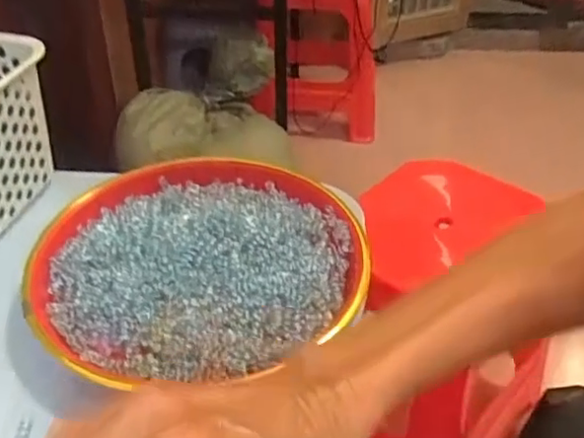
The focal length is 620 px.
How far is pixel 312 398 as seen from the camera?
248 millimetres

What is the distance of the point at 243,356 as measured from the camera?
36.0 centimetres

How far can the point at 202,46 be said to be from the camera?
2.026 metres

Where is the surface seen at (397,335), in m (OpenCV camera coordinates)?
(0.047, 0.052, 0.277)

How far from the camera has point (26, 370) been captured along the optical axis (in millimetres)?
378

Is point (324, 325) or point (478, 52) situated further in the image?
point (478, 52)

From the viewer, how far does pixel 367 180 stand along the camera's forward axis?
205.7cm

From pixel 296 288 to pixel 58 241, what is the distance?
6.57 inches

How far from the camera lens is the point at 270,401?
0.794 ft

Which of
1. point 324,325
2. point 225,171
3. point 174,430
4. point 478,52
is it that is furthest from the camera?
point 478,52

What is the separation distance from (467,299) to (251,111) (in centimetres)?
152.0

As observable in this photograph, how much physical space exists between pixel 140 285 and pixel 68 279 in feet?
0.162

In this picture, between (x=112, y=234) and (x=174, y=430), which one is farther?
(x=112, y=234)

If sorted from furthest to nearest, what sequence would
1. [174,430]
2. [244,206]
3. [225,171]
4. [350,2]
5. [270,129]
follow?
[350,2], [270,129], [225,171], [244,206], [174,430]

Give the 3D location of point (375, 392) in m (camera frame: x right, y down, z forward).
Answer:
(0.035, 0.072, 0.260)

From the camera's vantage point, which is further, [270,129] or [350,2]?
[350,2]

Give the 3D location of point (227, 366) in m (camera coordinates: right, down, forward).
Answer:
(-0.037, 0.084, 0.356)

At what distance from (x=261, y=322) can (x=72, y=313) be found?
118mm

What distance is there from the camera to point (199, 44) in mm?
2026

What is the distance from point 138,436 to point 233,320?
17.7cm

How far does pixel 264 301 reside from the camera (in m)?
0.392

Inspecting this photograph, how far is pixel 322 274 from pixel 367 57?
1.732 metres

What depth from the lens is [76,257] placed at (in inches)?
16.04
